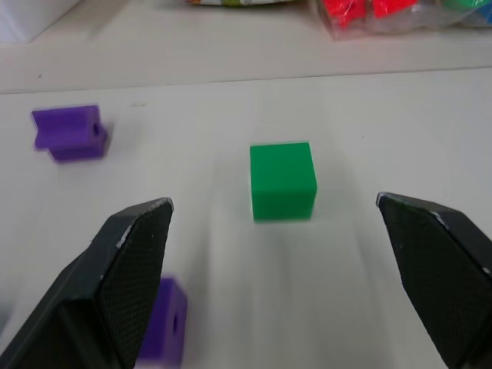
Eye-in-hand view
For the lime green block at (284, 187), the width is 1 inch.
